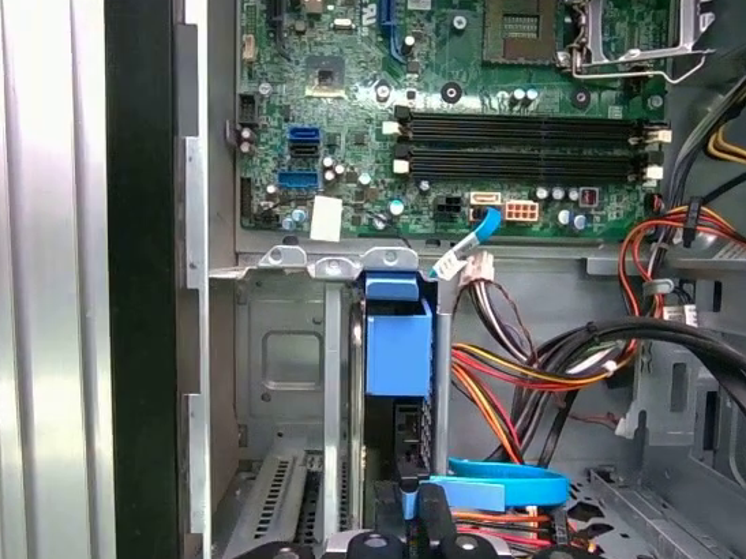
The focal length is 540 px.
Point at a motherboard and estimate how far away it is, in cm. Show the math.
Location: (411, 94)
Edges: (239, 98), (665, 104)
Span in pixels = √((665 − 239)² + (104 − 98)²) = 426 px
Real span ≈ 24.5 cm
Depth = focal length × real span ÷ span in pixels = 540 × 24.5 ÷ 426 = 31.1 cm
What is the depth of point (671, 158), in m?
0.322
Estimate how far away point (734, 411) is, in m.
0.317
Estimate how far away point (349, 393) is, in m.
0.184
